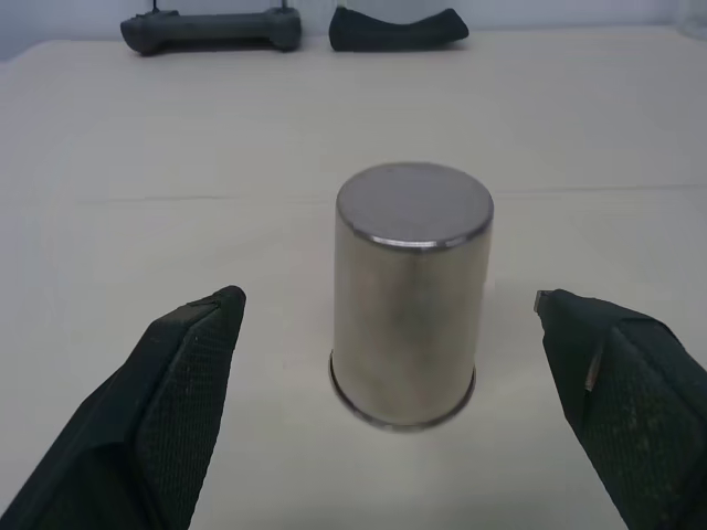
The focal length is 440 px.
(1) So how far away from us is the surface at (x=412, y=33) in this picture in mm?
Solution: About 496 mm
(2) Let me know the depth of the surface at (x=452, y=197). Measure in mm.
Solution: About 130 mm
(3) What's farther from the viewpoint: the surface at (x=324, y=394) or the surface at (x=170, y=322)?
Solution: The surface at (x=324, y=394)
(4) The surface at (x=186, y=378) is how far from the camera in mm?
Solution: About 69 mm
